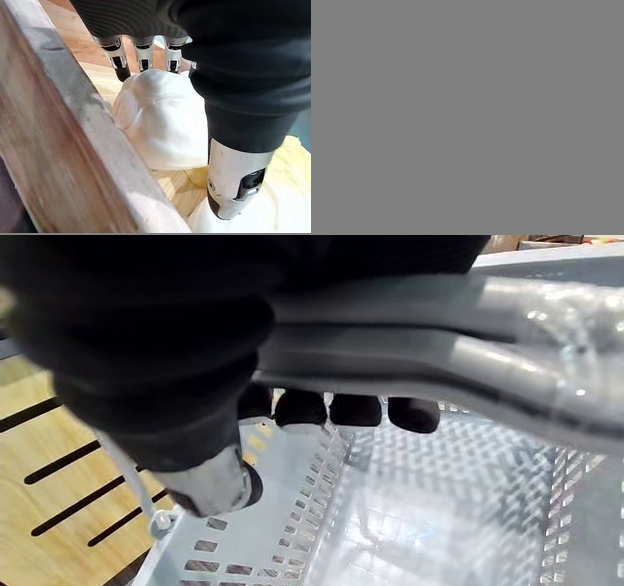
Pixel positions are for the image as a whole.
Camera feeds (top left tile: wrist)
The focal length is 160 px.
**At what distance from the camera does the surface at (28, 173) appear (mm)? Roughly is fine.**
Roughly 73 mm.

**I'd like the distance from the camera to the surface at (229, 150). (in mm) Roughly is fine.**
Somewhere near 63 mm.

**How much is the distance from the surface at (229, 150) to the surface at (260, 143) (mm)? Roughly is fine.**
Close to 12 mm.

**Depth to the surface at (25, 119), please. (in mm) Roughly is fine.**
It's about 68 mm away.

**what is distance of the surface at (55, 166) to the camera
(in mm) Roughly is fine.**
Looks like 63 mm.

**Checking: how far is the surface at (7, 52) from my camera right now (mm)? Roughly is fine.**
Its depth is about 66 mm.

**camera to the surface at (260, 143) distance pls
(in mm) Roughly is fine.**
About 60 mm.

